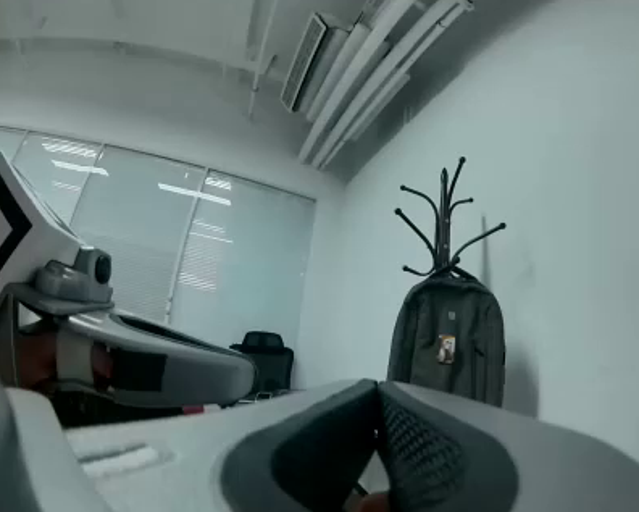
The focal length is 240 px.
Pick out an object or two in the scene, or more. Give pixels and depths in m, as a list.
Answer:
- backpack [447,346]: 0.544 m

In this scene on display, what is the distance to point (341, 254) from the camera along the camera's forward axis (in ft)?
7.64

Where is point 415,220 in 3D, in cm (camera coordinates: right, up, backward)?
(55.0, 21.1, -132.5)

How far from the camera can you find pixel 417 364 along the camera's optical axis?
1.844 ft

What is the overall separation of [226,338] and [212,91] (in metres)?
2.59

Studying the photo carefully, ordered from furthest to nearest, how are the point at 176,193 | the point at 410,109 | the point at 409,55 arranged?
1. the point at 176,193
2. the point at 410,109
3. the point at 409,55

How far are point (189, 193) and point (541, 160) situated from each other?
8.533 feet

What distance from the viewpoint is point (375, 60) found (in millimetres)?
1391

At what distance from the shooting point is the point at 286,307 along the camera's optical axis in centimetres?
229.5

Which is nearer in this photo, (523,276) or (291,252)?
(523,276)

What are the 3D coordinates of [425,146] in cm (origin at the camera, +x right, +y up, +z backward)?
(65.9, 72.7, -139.9)

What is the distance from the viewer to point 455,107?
46.29 inches

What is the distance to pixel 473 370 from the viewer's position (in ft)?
1.69

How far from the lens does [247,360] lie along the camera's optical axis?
153 mm

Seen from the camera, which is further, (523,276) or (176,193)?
(176,193)

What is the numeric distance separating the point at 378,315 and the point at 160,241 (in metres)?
1.93

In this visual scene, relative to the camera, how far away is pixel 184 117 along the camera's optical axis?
231.6cm

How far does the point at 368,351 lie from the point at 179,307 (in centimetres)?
160.3
